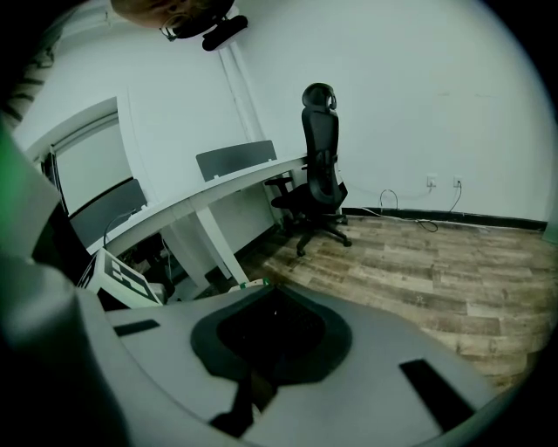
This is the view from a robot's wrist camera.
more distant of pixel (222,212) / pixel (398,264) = Pixel (222,212).
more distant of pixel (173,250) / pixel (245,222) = Pixel (245,222).
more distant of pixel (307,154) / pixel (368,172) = Pixel (368,172).
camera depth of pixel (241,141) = 118.7cm.
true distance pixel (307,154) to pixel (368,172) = 73.8cm.
